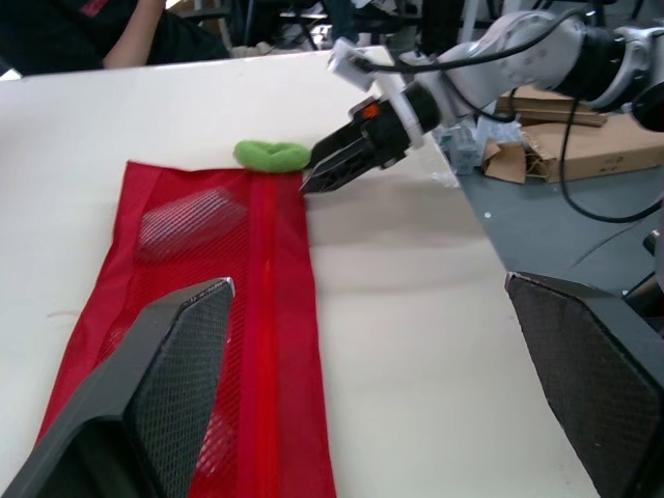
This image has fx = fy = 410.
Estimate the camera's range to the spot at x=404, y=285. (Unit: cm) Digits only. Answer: 32
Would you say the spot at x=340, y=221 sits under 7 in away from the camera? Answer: No.
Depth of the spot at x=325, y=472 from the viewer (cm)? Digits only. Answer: 22
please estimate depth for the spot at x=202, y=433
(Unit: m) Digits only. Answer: 0.08
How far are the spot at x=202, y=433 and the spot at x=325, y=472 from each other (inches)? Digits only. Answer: 7
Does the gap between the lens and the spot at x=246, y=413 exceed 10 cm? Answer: Yes.
